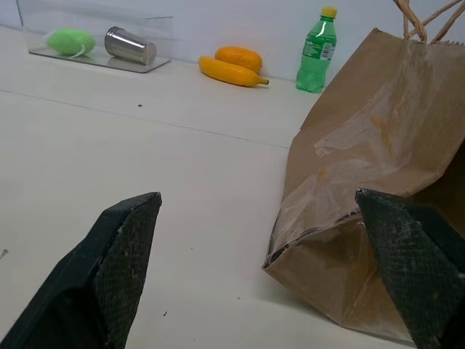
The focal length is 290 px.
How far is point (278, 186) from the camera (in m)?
0.27
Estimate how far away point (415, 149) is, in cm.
12.2
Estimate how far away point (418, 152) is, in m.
0.12
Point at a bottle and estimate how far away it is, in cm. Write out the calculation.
Location: (320, 41)
Edges: (304, 45), (333, 52)
Apparent size = √((333 − 304)² + (52 − 45)²) = 30 px
Actual size ≈ 6.0 cm
Distance from the camera = focal length × actual size ÷ apparent size = 290 × 6.0 ÷ 30 = 58.0 cm
